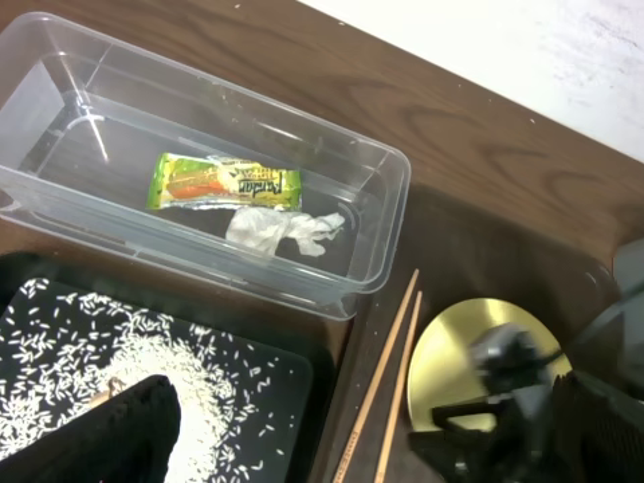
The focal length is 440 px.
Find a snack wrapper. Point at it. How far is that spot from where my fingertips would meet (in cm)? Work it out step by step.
Where the fingertips would meet: pixel (358, 396), depth ≈ 9.5 cm
Snack wrapper: pixel (220, 181), depth ≈ 41.0 cm
Ahead = object depth - fingertip depth = 41.0 - 9.5 = 31.5 cm
Right of the fingertips ≈ -13.3 cm
Down from the fingertips ≈ -9.0 cm
Total distance = √(ahead² + right² + down²) = √(31.5² + (-13.3)² + (-9.0)²) = 35.4 cm
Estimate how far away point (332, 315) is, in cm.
40.8
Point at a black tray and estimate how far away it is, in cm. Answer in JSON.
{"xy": [12, 269], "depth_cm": 34.4}
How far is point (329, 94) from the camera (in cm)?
50.8
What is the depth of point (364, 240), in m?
0.440
